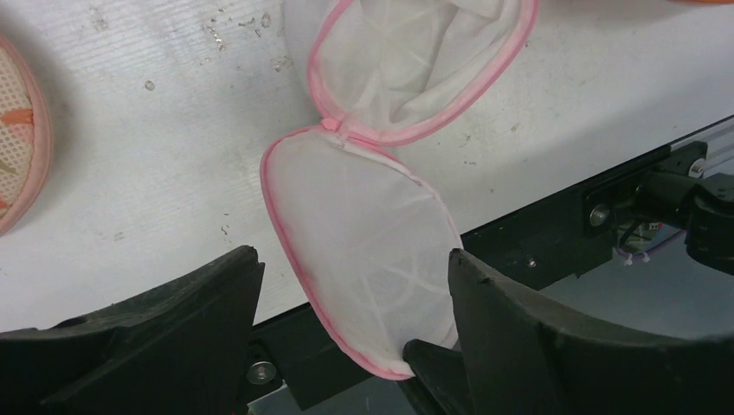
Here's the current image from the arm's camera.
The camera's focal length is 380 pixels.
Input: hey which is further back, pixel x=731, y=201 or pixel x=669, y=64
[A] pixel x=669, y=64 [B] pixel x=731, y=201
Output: [A]
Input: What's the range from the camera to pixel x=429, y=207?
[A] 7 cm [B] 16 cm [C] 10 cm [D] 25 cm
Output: [D]
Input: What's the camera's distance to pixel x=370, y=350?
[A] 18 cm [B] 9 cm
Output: [A]
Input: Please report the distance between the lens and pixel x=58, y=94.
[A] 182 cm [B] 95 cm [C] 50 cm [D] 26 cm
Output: [D]
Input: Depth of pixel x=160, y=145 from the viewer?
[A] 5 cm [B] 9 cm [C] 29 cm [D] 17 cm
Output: [C]
